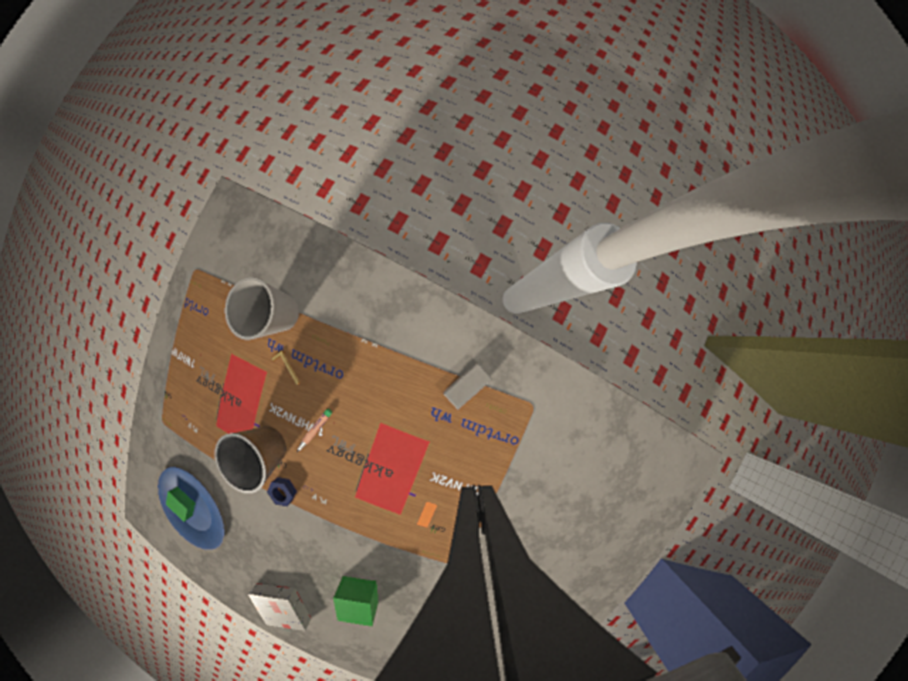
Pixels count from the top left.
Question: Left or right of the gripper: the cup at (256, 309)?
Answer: left

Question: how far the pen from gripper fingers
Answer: 333 millimetres

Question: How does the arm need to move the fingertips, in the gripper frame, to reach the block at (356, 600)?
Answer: 154 millimetres left; 331 millimetres down; 200 millimetres forward

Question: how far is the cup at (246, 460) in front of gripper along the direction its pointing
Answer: 234 millimetres

